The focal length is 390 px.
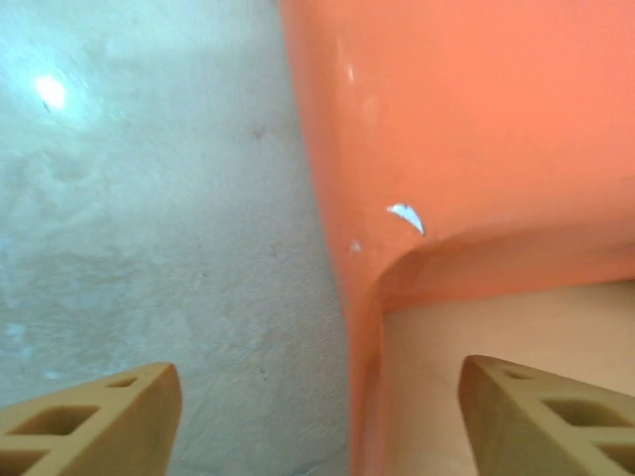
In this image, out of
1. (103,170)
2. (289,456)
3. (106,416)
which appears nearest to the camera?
(106,416)

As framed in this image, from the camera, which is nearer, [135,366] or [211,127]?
[135,366]

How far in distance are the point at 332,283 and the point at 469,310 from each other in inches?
1.88

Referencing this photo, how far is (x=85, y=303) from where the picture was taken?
13.4 cm

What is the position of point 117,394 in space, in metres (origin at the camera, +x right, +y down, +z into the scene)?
(-0.038, 0.031, 0.075)

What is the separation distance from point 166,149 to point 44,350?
8.3cm

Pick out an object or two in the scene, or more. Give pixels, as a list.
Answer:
- small white fleck (405, 214)

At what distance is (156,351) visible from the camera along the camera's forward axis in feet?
0.425

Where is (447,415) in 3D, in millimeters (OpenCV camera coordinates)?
(43, 58, 123)

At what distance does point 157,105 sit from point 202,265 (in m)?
0.070

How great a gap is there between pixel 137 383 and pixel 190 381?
0.166 feet

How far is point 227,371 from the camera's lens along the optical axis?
12.8 cm

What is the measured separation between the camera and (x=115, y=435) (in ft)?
0.220

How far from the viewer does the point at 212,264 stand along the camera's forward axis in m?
0.138

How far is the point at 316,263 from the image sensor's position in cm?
13.8

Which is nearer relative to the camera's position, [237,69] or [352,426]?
[352,426]

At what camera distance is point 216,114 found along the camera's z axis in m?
0.154

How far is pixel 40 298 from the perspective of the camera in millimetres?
134
